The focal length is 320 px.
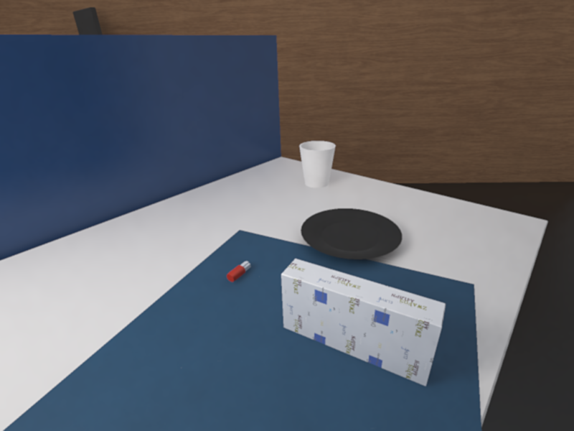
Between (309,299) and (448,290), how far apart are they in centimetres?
23.1

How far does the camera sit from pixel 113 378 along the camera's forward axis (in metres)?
0.355

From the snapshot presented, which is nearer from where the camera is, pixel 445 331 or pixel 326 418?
pixel 326 418

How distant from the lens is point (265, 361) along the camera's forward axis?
1.209 ft

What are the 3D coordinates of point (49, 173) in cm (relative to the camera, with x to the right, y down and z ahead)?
(-44.2, -7.8, 59.5)

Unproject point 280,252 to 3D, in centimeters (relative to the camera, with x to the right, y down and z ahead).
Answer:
(-1.2, 6.5, 56.4)

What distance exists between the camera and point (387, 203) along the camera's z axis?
28.53 inches

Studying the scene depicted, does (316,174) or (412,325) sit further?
(316,174)

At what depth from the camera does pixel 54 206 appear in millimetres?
617

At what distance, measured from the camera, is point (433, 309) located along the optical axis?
31.5 cm

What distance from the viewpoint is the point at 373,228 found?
0.618 metres

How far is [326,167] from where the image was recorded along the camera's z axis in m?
0.790

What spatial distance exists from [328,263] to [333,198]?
260 millimetres

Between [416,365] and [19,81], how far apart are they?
714mm

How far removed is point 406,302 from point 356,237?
0.272 m

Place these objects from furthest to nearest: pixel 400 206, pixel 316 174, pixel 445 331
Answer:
pixel 316 174 → pixel 400 206 → pixel 445 331

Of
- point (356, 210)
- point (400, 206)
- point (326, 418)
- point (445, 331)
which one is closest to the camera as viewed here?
point (326, 418)

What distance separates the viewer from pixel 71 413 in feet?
1.057

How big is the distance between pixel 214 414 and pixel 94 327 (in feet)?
0.710

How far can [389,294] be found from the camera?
33.5 centimetres

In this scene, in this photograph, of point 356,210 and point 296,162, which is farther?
point 296,162

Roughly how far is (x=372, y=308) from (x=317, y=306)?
0.066 metres

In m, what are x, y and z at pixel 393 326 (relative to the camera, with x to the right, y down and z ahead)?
(0.107, 0.112, 0.323)
